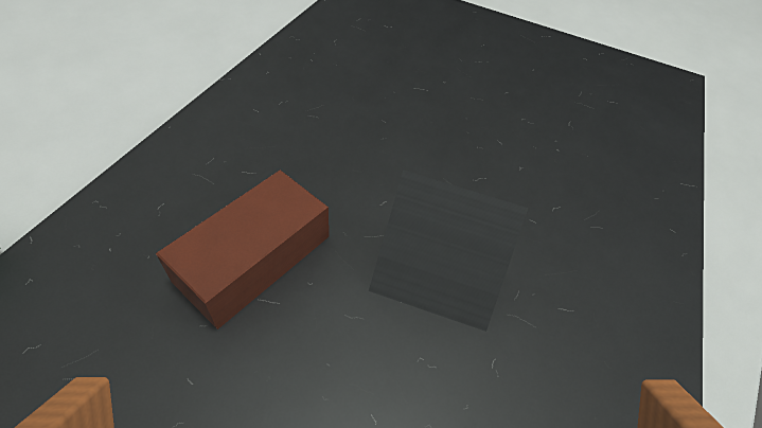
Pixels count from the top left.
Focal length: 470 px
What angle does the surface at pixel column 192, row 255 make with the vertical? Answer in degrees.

Approximately 90°

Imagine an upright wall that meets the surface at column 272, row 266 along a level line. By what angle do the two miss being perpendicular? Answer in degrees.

Approximately 90°

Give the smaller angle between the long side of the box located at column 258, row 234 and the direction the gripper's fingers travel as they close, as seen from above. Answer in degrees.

Approximately 50°

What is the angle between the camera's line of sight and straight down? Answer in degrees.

Approximately 37°

